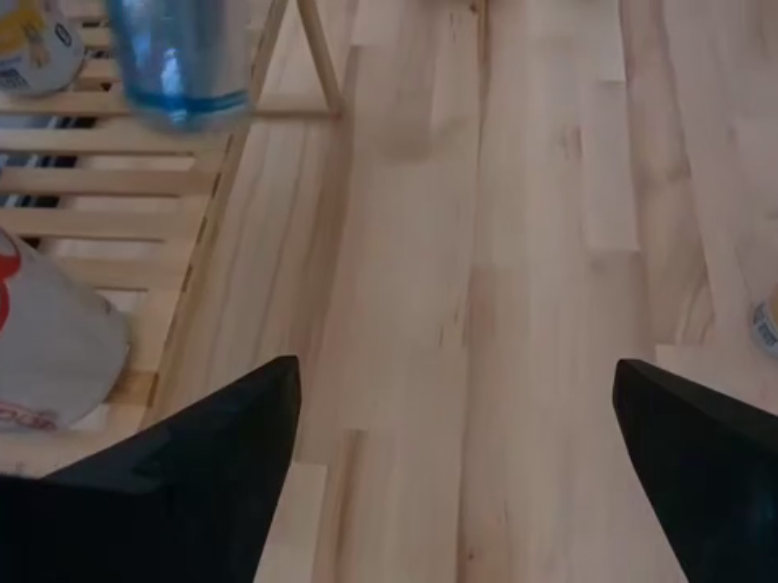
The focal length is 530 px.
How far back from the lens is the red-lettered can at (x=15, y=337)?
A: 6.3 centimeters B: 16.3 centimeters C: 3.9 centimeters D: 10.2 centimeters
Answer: B
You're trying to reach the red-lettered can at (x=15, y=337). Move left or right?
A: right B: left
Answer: B
